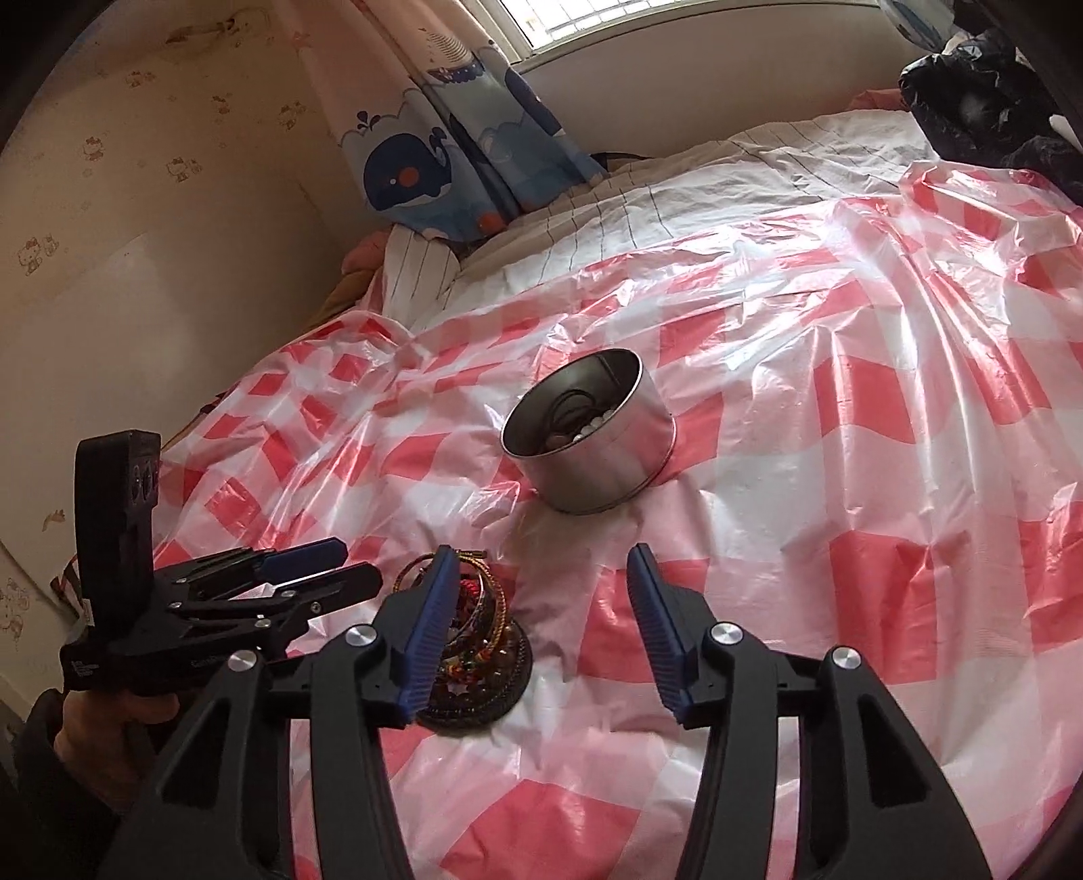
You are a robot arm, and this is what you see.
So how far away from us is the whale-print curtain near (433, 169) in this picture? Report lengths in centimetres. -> 82.9 centimetres
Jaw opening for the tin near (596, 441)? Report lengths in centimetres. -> 8.8 centimetres
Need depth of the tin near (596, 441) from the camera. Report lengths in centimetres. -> 20.9 centimetres
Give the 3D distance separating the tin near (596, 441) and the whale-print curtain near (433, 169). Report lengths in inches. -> 38.5 inches
